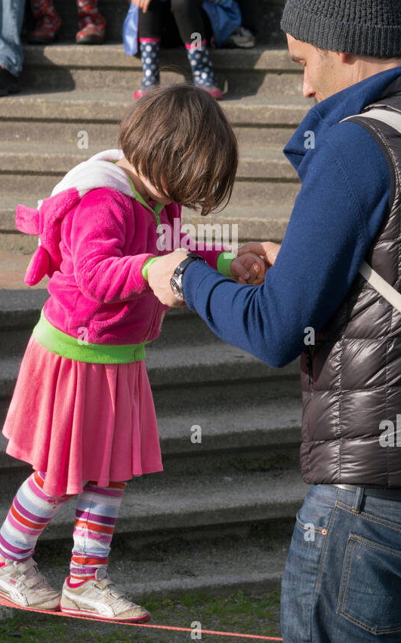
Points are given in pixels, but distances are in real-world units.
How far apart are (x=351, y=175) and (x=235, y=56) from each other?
8.30 meters

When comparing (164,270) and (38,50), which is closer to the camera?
(164,270)

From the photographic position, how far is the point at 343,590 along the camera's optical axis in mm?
4701

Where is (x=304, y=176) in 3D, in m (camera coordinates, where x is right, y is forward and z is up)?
(0.19, 4.74, 0.26)

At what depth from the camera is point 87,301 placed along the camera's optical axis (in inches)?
255

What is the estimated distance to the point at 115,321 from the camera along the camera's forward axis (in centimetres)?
649

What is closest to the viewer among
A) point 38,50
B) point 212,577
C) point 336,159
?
point 336,159

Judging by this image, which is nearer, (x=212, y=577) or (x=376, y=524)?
(x=376, y=524)

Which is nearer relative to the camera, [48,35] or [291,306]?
[291,306]

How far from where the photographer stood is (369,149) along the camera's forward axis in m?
4.51

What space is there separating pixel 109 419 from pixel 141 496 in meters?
2.65

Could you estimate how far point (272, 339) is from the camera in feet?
15.5

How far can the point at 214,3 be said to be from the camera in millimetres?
12537

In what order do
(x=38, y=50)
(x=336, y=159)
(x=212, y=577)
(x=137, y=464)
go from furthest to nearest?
(x=38, y=50), (x=212, y=577), (x=137, y=464), (x=336, y=159)

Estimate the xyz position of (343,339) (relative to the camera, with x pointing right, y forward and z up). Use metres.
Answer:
(0.26, 4.69, -0.03)

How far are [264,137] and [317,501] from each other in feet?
24.9

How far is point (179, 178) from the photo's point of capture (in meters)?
6.06

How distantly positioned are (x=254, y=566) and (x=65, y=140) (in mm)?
4054

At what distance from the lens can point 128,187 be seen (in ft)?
20.7

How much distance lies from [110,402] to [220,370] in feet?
10.8

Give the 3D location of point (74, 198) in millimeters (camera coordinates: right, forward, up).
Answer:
(-301, 6253, 295)

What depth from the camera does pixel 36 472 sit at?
22.5ft

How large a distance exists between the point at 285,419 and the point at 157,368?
530 mm
